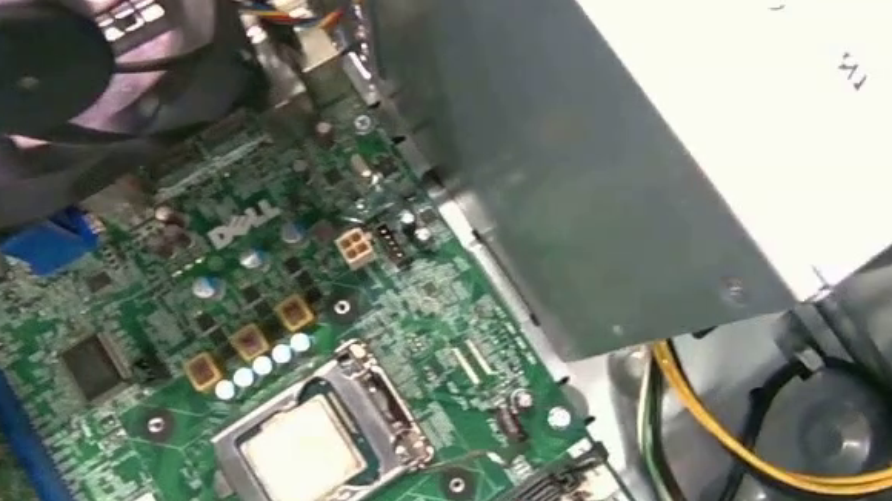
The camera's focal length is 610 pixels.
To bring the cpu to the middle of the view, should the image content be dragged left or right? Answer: right
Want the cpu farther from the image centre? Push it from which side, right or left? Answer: right
